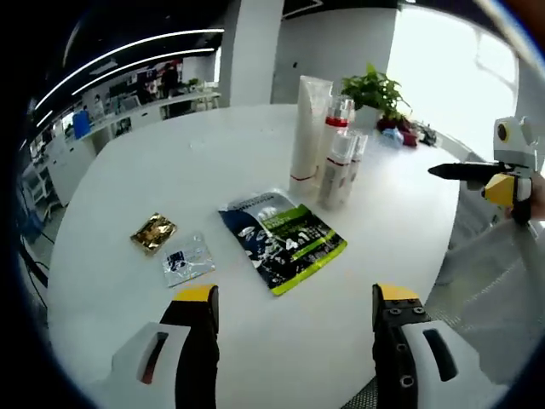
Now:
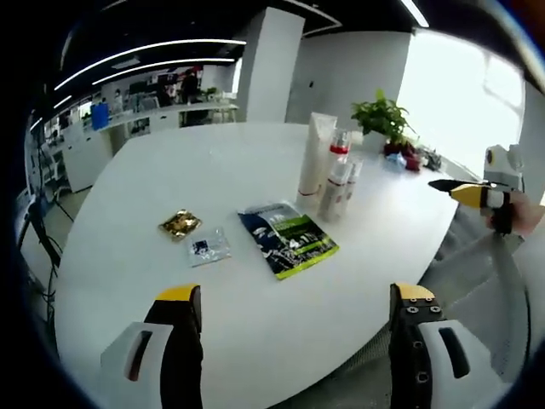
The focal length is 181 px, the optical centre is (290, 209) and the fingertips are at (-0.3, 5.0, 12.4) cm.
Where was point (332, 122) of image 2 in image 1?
[327, 88]
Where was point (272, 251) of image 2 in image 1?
[263, 258]
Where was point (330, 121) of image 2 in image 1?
[325, 87]
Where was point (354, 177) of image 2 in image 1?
[358, 155]
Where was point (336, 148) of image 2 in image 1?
[334, 120]
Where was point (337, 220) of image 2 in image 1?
[341, 207]
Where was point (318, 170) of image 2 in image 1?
[313, 149]
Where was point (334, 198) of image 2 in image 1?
[336, 181]
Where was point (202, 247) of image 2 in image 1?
[178, 261]
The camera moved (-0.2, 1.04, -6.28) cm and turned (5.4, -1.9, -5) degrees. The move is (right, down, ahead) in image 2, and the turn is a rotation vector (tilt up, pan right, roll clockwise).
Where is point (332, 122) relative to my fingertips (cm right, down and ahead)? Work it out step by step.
In image 1: (327, 88)
Lens distortion: too large to triangulate
Depth ≈ 28.0 cm
Right of the camera ≈ 7.3 cm
Down from the camera ≈ -15.1 cm
From the fingertips = (right, down, depth) - fingertips = (7.3, -15.1, 28.0) - (-0.3, 5.0, 12.4) = (7.6, -20.1, 15.6) cm
Between the fingers? no
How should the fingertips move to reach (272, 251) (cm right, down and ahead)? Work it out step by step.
In image 1: (263, 258)
Lens distortion: small
Corrected for the turn = (263, 258) rotated by (-5.4, 1.9, 5) degrees = (263, 274)
Disparity in y = 274 - 251 = 23 px
Pixels from centre = 274 - 209 = 65 px
Depth = (focal length · move down - pixels from centre · move ahead) / disparity = (181 · 1.04 - 65 · (-6.28)) / 23 = (188.24 - (-408.2)) / 23 = 596.44 / 23 = 25.9 cm
Right of the camera ≈ -2.7 cm
Down from the camera ≈ 6.2 cm
From the fingertips = (right, down, depth) - fingertips = (-2.7, 6.2, 25.9) - (-0.3, 5.0, 12.4) = (-2.4, 1.2, 13.5) cm
Between the fingers? no
